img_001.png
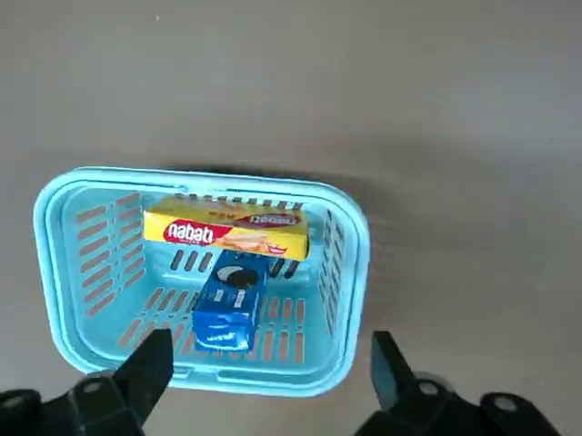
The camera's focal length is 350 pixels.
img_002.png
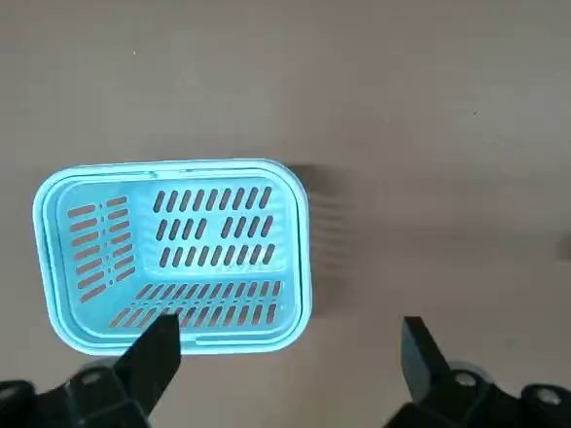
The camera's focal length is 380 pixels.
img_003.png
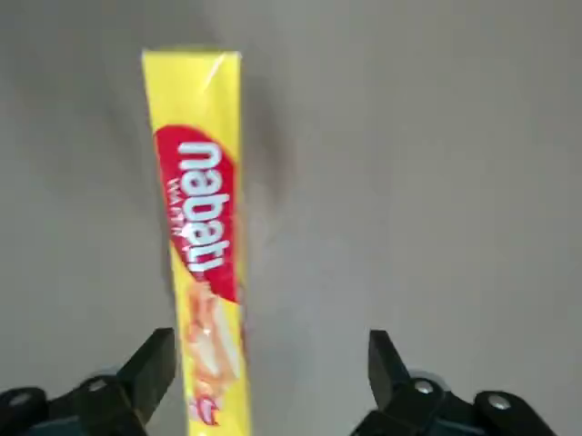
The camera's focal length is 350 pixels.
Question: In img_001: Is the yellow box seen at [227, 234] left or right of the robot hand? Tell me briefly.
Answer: Left, that's it.

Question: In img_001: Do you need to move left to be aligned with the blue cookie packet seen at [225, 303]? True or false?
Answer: true

